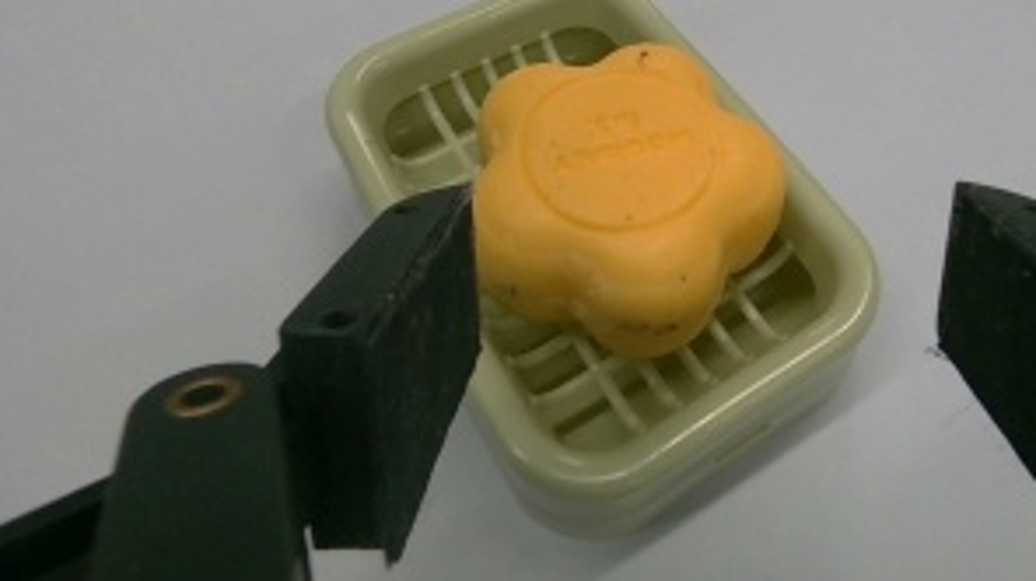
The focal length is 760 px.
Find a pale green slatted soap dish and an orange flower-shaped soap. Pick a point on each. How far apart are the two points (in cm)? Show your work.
Pale green slatted soap dish: pixel (729, 418), depth ≈ 14.0 cm
Orange flower-shaped soap: pixel (631, 194), depth ≈ 13.9 cm
Difference across the image ≈ 4.5 cm
Depth difference = 14.0 - 13.9 = 0.1 cm
Total distance = sqrt(difference across the image^2 + depth difference^2) = sqrt(4.5^2 + 0.1^2) = 4.5 cm
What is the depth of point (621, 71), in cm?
15.4
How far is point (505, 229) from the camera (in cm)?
13.9
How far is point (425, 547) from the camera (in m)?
0.155
